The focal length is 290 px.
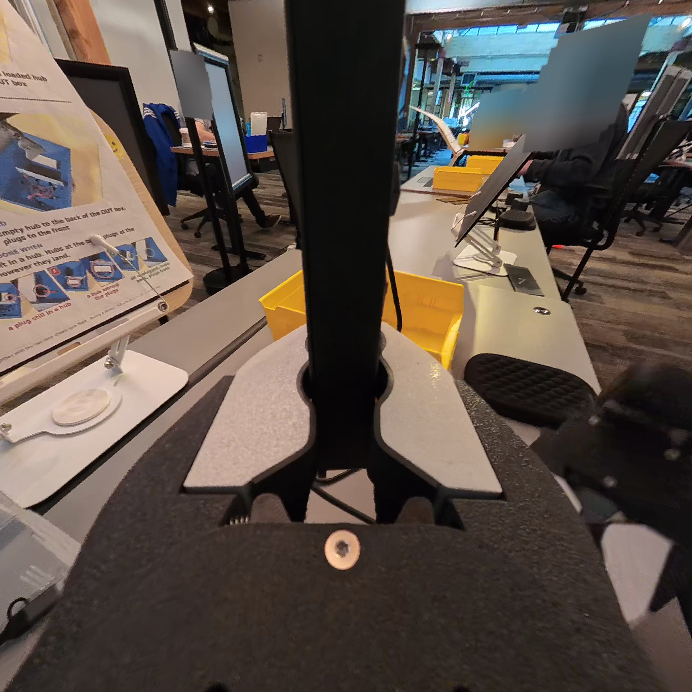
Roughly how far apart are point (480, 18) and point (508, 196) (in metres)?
5.661

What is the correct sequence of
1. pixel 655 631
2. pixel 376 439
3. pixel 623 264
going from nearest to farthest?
pixel 376 439 → pixel 655 631 → pixel 623 264

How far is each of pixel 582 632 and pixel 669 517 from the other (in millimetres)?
215

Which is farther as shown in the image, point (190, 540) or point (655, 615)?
point (655, 615)

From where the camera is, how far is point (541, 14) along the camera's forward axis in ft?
14.553

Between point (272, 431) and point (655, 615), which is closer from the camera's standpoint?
point (272, 431)

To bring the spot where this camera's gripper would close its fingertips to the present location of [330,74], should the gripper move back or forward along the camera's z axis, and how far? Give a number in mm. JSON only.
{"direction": "back", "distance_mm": 91}

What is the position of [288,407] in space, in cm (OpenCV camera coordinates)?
(-1.6, 1.8, 8.2)

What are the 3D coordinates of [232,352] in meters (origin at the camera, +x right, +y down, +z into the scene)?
(-0.198, 0.012, 0.507)

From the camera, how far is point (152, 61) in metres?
3.948

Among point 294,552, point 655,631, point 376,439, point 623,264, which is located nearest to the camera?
point 294,552

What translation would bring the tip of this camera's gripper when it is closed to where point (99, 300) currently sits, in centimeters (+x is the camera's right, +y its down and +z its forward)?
(-26.0, -4.0, 16.4)

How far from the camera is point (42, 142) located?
27.7 centimetres

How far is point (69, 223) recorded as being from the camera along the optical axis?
0.293 m

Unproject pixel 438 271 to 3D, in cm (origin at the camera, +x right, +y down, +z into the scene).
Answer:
(28.1, -22.6, 88.3)

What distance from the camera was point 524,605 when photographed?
43 millimetres

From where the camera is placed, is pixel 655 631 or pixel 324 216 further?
pixel 655 631

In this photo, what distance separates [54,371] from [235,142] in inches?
35.39

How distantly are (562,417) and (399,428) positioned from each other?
1.396 ft

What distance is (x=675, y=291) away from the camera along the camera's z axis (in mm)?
2316

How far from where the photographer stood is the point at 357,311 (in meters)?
0.078

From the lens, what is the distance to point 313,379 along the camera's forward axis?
90 mm

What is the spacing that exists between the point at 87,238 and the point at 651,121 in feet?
6.618

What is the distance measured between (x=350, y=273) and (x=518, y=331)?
619 millimetres

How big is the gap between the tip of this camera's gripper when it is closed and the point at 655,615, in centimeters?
37.1

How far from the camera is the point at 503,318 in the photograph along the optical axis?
24.61 inches

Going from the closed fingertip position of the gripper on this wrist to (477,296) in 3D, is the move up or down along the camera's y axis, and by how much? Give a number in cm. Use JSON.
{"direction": "up", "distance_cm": 11.1}
